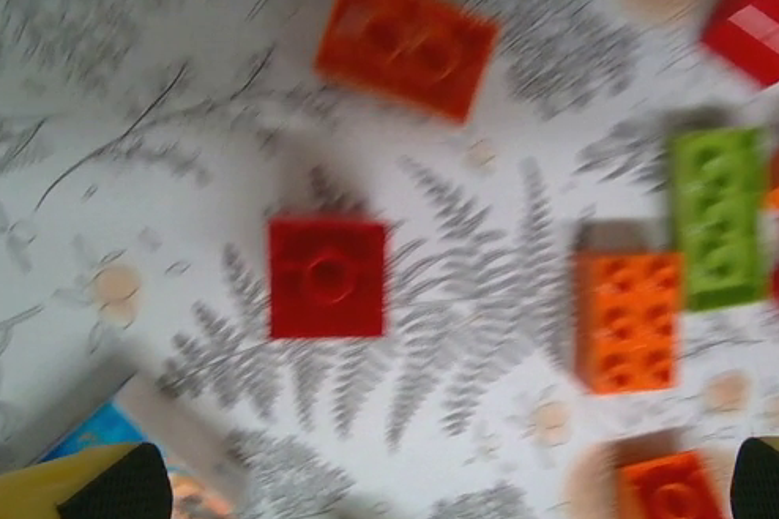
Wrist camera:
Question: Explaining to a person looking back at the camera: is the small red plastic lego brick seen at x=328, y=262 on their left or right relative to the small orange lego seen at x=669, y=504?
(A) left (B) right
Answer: B

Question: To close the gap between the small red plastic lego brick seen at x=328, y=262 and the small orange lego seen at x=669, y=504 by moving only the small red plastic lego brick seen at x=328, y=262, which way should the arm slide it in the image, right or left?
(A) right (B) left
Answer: A

